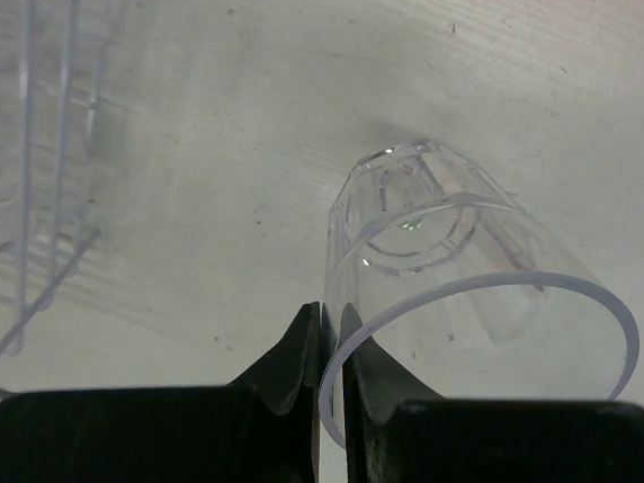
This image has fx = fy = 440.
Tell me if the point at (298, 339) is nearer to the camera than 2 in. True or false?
False.
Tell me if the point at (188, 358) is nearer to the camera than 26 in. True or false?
True.
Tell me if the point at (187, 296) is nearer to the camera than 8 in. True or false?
False.
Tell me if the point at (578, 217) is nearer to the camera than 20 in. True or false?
True.
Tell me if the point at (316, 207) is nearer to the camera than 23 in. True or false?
True.
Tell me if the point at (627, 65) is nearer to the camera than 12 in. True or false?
True.
